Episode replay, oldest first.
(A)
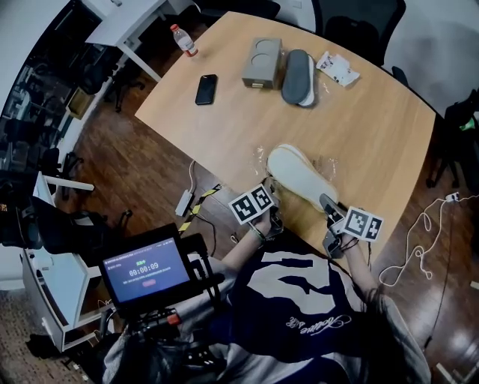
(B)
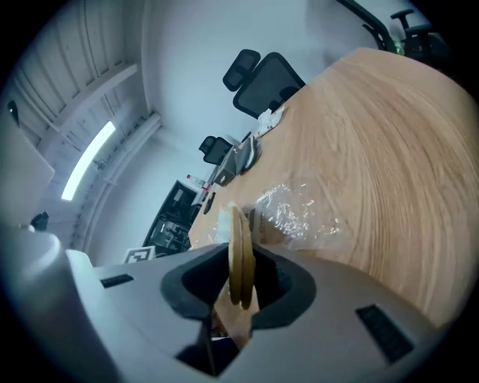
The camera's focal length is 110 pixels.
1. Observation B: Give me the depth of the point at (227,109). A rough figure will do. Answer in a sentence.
The point at (227,109) lies at roughly 1.42 m from the camera.
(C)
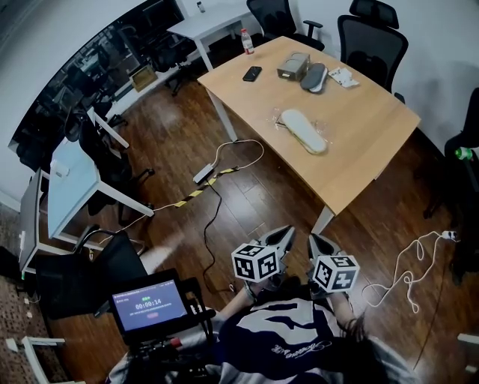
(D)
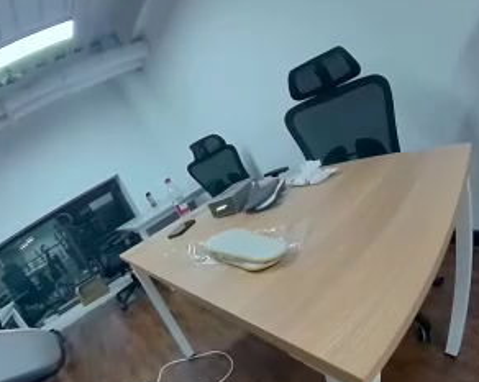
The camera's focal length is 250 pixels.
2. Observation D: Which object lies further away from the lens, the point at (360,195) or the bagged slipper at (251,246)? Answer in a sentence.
Between the point at (360,195) and the bagged slipper at (251,246), the object deeper in the scene is the point at (360,195).
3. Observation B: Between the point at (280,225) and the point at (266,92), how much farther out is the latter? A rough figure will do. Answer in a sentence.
The depth of the point at (266,92) minus the depth of the point at (280,225) comes out to 0.52 m.
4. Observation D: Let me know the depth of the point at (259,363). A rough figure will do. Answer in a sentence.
The z-distance from the camera to the point at (259,363) is 1.08 m.
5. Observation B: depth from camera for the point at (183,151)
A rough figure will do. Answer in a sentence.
The point at (183,151) is at a depth of 2.67 m.
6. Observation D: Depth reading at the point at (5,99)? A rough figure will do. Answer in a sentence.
As far as I can tell, the point at (5,99) is 1.82 m from the camera.
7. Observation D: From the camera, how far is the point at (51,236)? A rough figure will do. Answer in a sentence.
From the lens, the point at (51,236) is about 2.44 m away.
